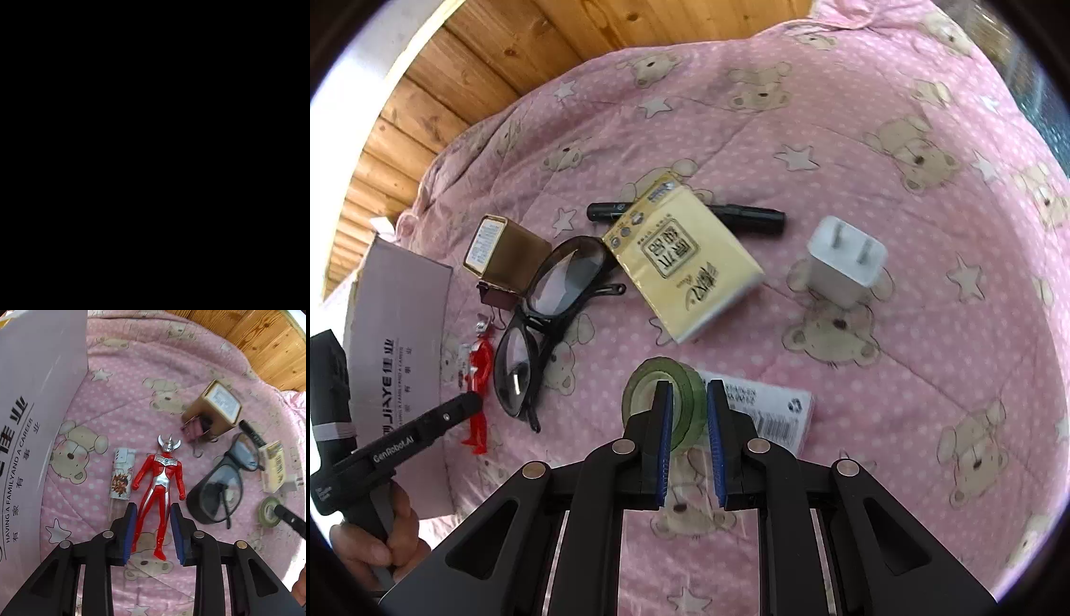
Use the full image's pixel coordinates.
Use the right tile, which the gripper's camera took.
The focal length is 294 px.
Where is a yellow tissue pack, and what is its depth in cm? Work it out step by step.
Pixel: (685, 264)
Opposite edges: (636, 288), (720, 222)
Apparent span = √((720 - 636)² + (288 - 222)²) = 107 px
Actual span ≈ 5.2 cm
Depth = focal length · actual span / apparent span = 294 · 5.2 / 107 = 14.3 cm
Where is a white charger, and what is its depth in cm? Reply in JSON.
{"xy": [847, 264], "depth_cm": 10.1}
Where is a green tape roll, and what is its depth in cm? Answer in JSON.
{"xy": [642, 388], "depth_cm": 13.5}
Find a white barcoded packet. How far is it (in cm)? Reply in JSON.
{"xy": [766, 411], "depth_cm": 12.1}
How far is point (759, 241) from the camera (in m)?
0.155
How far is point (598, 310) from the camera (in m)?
0.179
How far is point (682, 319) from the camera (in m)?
0.137
